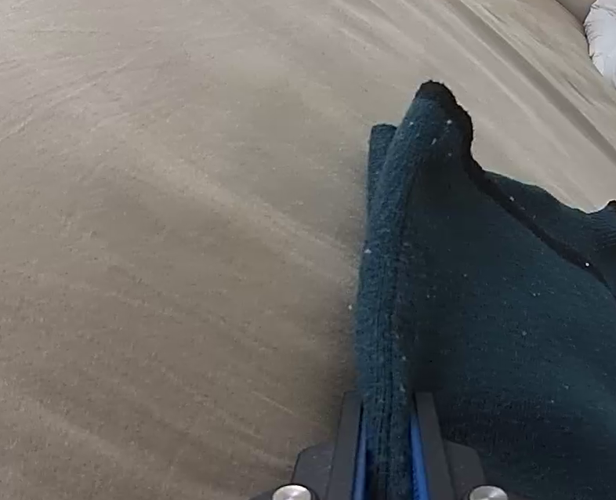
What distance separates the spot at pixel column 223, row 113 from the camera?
15.7 centimeters

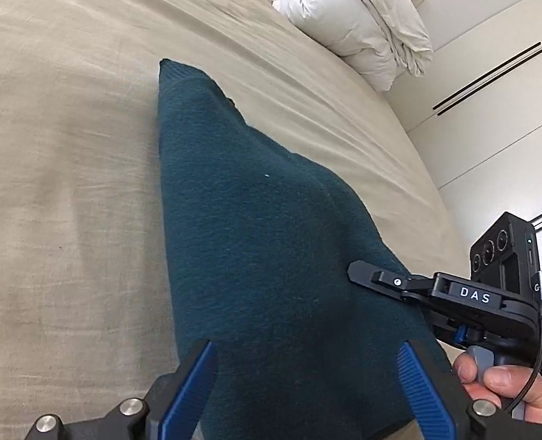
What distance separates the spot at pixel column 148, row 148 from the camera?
23.2 centimeters

